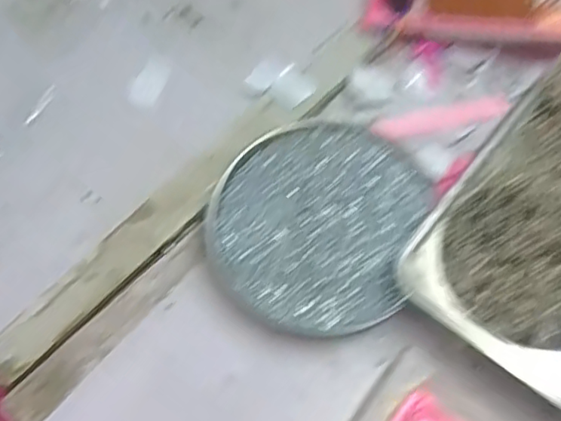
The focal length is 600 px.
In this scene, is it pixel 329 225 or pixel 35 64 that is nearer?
pixel 329 225

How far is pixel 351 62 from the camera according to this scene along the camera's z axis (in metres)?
0.424

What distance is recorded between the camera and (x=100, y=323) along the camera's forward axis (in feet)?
1.182

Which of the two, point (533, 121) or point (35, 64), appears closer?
point (533, 121)

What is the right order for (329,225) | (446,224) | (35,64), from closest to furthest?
(446,224) → (329,225) → (35,64)

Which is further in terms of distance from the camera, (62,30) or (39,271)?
(62,30)

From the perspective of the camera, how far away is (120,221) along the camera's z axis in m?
0.384

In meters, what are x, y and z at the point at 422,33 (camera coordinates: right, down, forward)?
(0.100, -0.123, 0.417)

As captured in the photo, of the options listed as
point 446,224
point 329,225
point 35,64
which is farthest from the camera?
point 35,64

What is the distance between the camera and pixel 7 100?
42.5 cm

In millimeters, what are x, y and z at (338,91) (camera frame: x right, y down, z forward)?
(40, -83, 417)

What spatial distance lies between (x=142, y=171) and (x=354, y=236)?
0.146 meters

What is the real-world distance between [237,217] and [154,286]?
66 millimetres

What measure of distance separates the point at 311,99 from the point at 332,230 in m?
0.103

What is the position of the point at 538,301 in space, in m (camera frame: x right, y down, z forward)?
(0.136, 0.048, 0.306)

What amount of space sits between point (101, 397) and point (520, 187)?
10.46 inches

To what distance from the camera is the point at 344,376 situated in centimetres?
33.6

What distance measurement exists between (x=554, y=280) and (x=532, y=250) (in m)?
0.019

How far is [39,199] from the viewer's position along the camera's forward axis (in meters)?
0.392

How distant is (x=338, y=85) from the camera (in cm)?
41.8

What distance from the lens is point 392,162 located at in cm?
37.0

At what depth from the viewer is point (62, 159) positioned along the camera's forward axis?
405 mm

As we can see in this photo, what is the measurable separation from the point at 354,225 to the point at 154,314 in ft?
0.432
